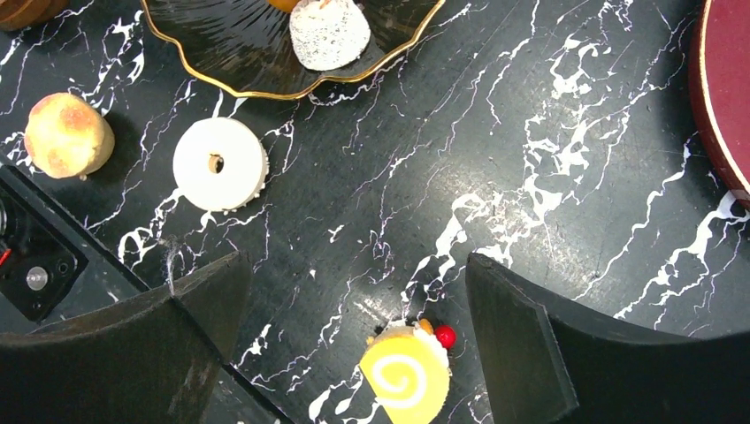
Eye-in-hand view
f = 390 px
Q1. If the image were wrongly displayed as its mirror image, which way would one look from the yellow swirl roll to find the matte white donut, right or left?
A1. Right

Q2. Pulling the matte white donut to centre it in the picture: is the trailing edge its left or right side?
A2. Left

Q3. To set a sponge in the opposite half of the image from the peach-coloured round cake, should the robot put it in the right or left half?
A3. Right

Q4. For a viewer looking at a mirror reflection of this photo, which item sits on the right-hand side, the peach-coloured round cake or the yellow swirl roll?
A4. The peach-coloured round cake

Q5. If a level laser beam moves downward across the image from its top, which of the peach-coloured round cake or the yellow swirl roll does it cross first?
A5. The peach-coloured round cake

